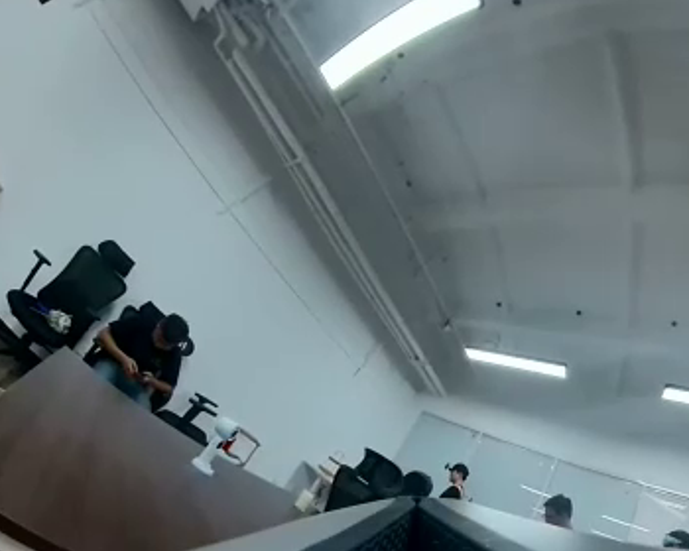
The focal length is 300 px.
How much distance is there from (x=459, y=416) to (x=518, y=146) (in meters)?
3.684

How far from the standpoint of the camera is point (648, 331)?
2.225 meters

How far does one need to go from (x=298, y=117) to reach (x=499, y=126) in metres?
2.009

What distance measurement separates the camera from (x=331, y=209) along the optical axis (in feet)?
9.864

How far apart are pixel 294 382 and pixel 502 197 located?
3.036 meters

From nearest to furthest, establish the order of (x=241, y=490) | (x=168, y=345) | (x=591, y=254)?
(x=241, y=490) < (x=168, y=345) < (x=591, y=254)

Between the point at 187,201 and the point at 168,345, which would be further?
the point at 187,201

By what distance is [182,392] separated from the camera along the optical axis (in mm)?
2584

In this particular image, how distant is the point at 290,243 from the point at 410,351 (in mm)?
2097

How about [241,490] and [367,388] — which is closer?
[241,490]

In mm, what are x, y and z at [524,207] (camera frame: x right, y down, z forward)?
(1750, -769, 2708)

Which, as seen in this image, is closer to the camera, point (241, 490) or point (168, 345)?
point (241, 490)

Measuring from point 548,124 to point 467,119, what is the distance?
2.380 ft

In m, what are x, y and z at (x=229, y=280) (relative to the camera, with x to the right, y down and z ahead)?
(-1.125, 0.020, 2.974)

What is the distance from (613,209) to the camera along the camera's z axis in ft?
6.742

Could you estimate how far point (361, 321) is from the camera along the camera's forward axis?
13.021 ft

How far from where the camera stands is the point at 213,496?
2.032 feet

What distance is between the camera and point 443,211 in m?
3.429

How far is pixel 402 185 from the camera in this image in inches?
141.42

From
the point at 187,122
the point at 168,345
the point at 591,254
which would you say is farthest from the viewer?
the point at 187,122

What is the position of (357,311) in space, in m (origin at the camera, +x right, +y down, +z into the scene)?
(0.161, 0.471, 3.939)

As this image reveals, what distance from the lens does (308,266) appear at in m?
3.516

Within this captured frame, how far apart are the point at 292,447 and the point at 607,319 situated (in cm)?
409.2
